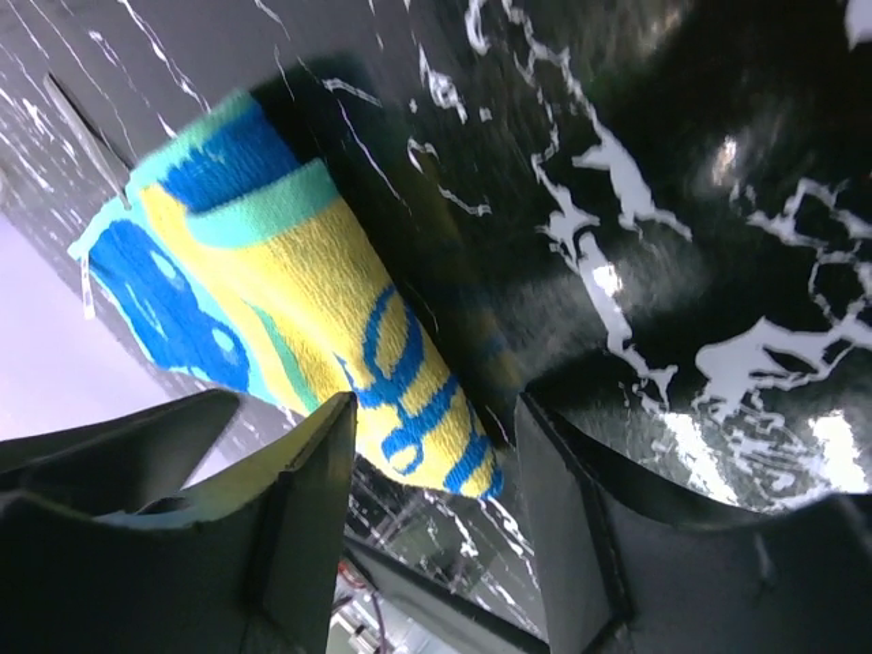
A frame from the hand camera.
> distance gripper fingertips→the towel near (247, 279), in centimeters? Round it.
6 cm
